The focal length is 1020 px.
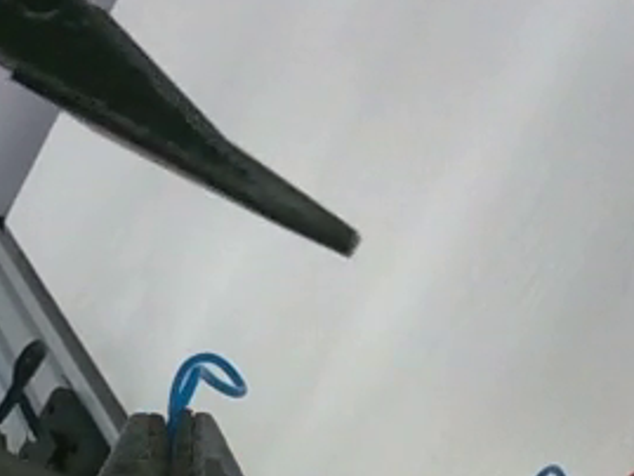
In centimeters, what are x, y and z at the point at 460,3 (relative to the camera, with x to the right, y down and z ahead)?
(6.3, -10.5, 48.4)

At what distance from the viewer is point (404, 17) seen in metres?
0.508

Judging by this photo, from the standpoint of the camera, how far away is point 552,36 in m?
0.442

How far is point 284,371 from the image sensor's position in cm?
49.7

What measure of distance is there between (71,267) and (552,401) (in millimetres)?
371

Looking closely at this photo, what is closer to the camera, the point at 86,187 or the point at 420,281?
the point at 420,281

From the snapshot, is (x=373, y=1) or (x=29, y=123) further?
(x=29, y=123)

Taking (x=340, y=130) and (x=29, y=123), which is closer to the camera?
(x=340, y=130)

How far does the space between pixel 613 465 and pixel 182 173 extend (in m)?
0.247

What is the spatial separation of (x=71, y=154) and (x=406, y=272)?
0.327 meters

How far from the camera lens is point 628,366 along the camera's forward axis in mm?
377

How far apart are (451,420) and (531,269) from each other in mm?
69

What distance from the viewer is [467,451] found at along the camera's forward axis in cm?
41.3

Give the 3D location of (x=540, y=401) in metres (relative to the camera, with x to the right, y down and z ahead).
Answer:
(0.083, 0.063, 0.397)

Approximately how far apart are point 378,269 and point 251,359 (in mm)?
88

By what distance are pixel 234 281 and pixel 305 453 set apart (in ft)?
0.365

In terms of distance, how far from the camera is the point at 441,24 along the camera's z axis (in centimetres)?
48.8

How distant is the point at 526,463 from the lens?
1.292ft

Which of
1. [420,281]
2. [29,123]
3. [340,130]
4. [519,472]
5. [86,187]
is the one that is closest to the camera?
[519,472]

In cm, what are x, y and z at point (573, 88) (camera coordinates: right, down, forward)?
(10.0, -5.9, 42.7)

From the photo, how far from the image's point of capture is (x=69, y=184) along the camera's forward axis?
0.689 meters

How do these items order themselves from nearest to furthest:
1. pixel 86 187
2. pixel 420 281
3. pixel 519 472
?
pixel 519 472, pixel 420 281, pixel 86 187

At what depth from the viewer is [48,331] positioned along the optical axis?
652mm
